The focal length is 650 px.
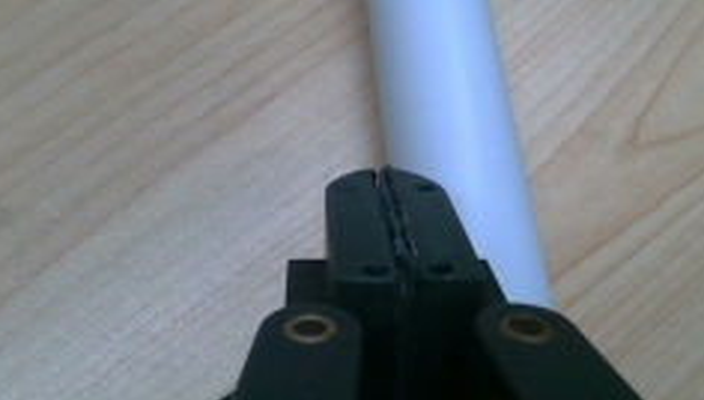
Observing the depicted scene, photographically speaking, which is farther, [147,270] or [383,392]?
[147,270]

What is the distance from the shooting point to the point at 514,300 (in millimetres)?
98

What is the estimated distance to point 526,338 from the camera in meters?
0.072

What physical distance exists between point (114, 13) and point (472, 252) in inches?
4.01

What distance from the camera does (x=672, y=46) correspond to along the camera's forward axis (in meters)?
0.150

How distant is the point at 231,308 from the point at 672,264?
0.089 m

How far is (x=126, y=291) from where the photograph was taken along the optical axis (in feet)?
0.404

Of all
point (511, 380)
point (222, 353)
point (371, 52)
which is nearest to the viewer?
point (511, 380)

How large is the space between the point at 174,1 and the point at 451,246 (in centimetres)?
9.4

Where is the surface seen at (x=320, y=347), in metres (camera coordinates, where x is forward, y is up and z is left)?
(0.070, -0.016, 0.003)

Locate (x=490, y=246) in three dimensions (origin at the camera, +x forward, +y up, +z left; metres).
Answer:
(0.099, -0.007, -0.021)

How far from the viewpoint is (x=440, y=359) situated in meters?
0.080

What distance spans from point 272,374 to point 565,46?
0.368 feet

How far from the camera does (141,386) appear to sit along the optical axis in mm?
118

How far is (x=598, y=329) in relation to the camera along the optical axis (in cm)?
12.9

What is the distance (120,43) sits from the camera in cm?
13.9

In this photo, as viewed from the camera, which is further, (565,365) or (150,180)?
(150,180)

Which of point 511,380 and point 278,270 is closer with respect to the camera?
point 511,380

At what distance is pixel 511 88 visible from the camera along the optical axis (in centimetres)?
14.3

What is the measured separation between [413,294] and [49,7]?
0.112 m

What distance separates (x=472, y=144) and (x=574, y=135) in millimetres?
47

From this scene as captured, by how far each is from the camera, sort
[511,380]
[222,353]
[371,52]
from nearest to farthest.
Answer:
[511,380] → [222,353] → [371,52]

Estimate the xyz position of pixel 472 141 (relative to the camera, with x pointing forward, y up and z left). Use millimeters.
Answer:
(104, 9, -19)
